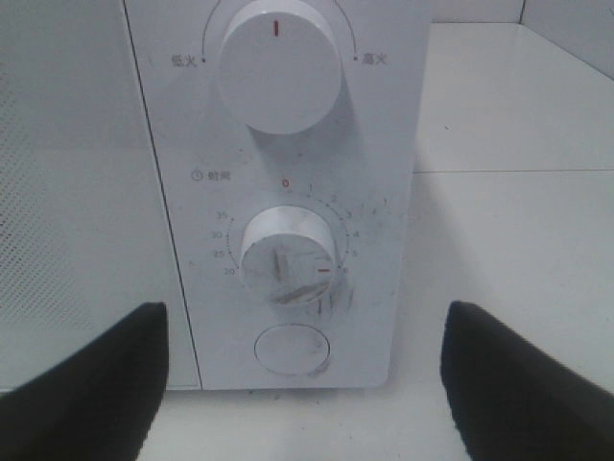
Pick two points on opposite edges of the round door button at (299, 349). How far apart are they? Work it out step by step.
Actual span: about 3.5 cm
Endpoints: (254, 349), (328, 349)
Apparent span = 328 - 254 = 74 px
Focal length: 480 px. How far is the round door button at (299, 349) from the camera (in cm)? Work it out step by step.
Distance from the camera = focal length * actual span / apparent span = 480 * 3.5 / 74 = 22.7 cm
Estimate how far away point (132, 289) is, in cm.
20.7
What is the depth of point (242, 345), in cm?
22.6
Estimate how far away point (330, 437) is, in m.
0.242
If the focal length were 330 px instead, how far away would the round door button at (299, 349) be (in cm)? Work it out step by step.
Distance from the camera = focal length * actual span / apparent span = 330 * 3.5 / 74 = 15.6 cm
